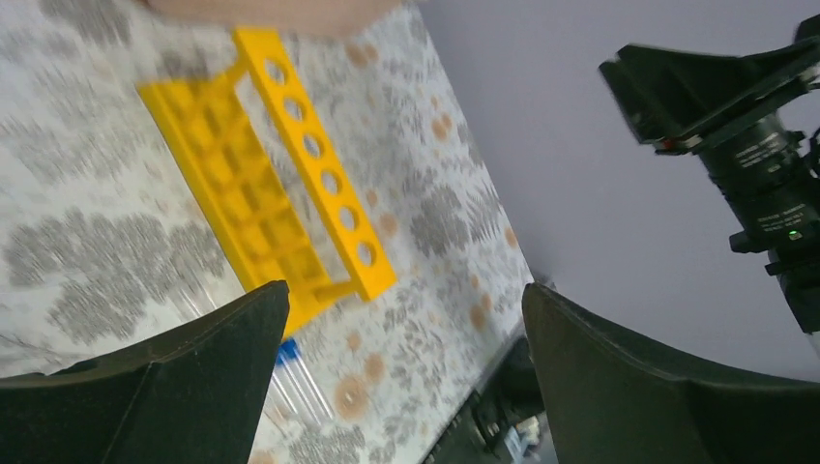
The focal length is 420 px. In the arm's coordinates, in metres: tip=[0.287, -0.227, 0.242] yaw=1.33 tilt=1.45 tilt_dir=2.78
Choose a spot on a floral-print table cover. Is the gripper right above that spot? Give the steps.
Floral-print table cover: at (109, 246)
Spot straight below the gripper: (163, 377)
Gap right in the picture ≈ -0.060 m
Gap up in the picture ≈ 0.078 m
Picture right, in the arm's axes = (cos(yaw), sin(yaw)) = (cos(1.33), sin(1.33)) = (0.238, 0.971)
Picture up, in the arm's axes = (-sin(yaw), cos(yaw)) = (-0.971, 0.238)
Move = gap right · picture right + gap up · picture up = -0.060 · (0.238, 0.971) + 0.078 · (-0.971, 0.238) = (-0.090, -0.040) m
New position = tip + move = (0.287, -0.227) + (-0.090, -0.040) = (0.197, -0.267) m
Distance to move = √((-0.090)² + (-0.040)²) = 0.098 m
Lined up (within 0.02 m)? 0.098 ≥ 0.02, so no
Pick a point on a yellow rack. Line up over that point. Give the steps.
Yellow rack: at (194, 106)
Spot straight below the gripper: (163, 377)
Gap right in the picture ≈ -0.046 m, after correcting for the viewing angle (in raw pixels, the point is right of the landing spot)
Gap up in the picture ≈ 0.209 m
Picture right, in the arm's axes = (cos(yaw), sin(yaw)) = (cos(1.33), sin(1.33)) = (0.238, 0.971)
Picture up, in the arm's axes = (-sin(yaw), cos(yaw)) = (-0.971, 0.238)
Move = gap right · picture right + gap up · picture up = -0.046 · (0.238, 0.971) + 0.209 · (-0.971, 0.238) = (-0.214, 0.005) m
New position = tip + move = (0.287, -0.227) + (-0.214, 0.005) = (0.073, -0.222) m
Distance to move = √((-0.214)² + 0.005²) = 0.214 m
Lined up to begin with (within 0.02 m)? 0.214 ≥ 0.02, so no
